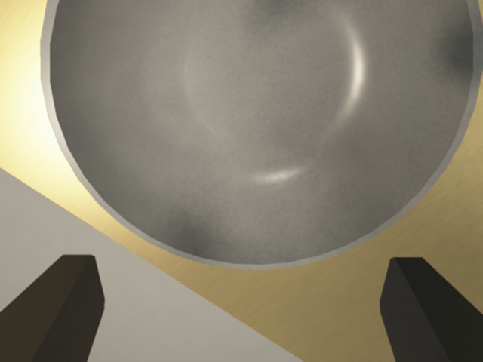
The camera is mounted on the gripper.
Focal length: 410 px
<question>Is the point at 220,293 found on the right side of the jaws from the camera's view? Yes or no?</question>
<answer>No</answer>
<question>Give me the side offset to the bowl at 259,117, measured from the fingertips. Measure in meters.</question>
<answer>Right: 0.007 m</answer>
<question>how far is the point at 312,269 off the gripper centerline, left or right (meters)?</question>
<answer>Right: 0.038 m</answer>
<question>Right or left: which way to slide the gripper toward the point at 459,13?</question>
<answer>Right</answer>
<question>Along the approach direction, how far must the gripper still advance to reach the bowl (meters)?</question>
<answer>0.099 m</answer>
